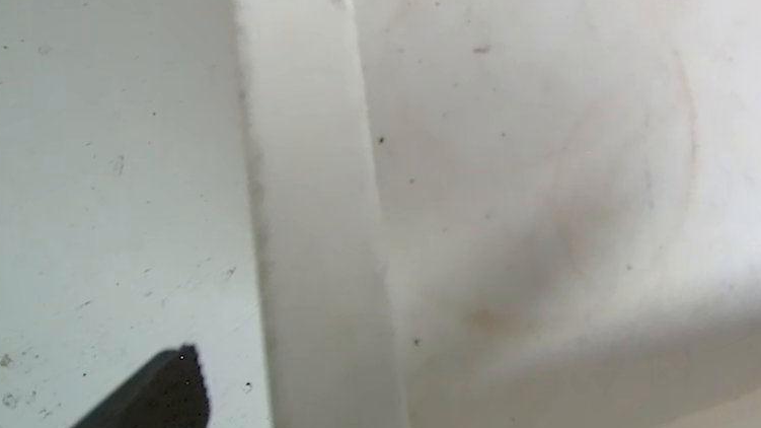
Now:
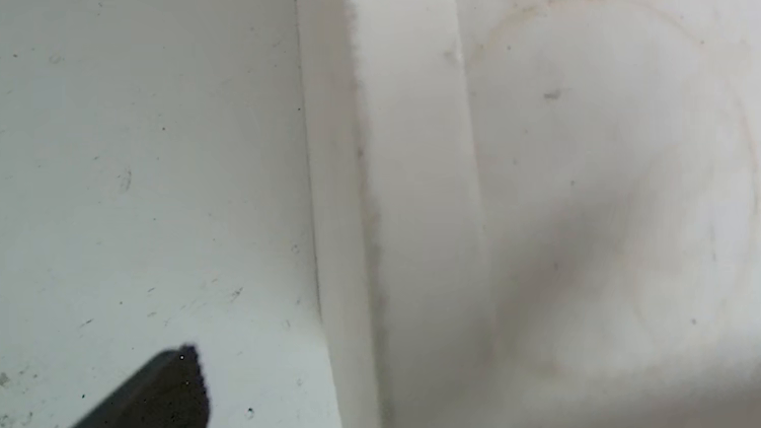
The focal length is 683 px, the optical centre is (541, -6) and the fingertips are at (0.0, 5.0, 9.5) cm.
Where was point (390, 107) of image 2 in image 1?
[273, 51]
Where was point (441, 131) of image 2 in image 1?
[328, 76]
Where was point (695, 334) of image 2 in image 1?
[631, 280]
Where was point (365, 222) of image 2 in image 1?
[249, 164]
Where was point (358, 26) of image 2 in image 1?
out of view
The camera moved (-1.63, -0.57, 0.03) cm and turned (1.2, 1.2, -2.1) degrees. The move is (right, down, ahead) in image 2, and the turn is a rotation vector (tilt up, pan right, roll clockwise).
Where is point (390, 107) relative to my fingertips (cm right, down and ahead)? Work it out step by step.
Match in image 1: (273, 51)
Lens distortion: small
With the camera's turn undone = (273, 51) rotated by (-1.2, -1.2, 2.1) degrees = (254, 56)
Disparity in x = 254 - 390 = -136 px
Pixels from centre = 254 - 541 = -287 px
Depth = (focal length · move right - pixels from centre · move ahead) / disparity = (683 · (-1.63) - (-287) · 0.03) / (-136) = (-1113.29 - (-8.61)) / (-136) = -1104.68 / (-136) = 8.1 cm
Right of the camera = (x - centre x) · depth / focal length = (390 - 541) · 8.1 / 683 = -1.8 cm
Down from the camera = (y - centre y) · depth / focal length = (107 - (-6)) · 8.1 / 683 = 1.3 cm
Offset = (right, down, depth) - fingertips = (-1.8, 1.3, 8.1) - (0.0, 5.0, 9.5) = (-1.8, -3.7, -1.4) cm
Between the fingers? no
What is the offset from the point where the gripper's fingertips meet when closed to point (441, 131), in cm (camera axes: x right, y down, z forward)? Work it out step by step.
Match in image 1: (328, 76)
Lens distortion: small
With the camera's turn undone = (328, 76) rotated by (-1.2, -1.2, 2.1) degrees = (308, 83)
Disparity in x = 308 - 441 = -133 px
Pixels from centre = 308 - 541 = -233 px
Depth = (focal length · move right - pixels from centre · move ahead) / disparity = (683 · (-1.63) - (-233) · 0.03) / (-133) = (-1113.29 - (-6.99)) / (-133) = -1106.3 / (-133) = 8.3 cm
Right of the camera ≈ -1.2 cm
Down from the camera ≈ 1.5 cm
Offset = (right, down, depth) - fingertips = (-1.2, 1.5, 8.3) - (0.0, 5.0, 9.5) = (-1.2, -3.5, -1.2) cm
Between the fingers? no
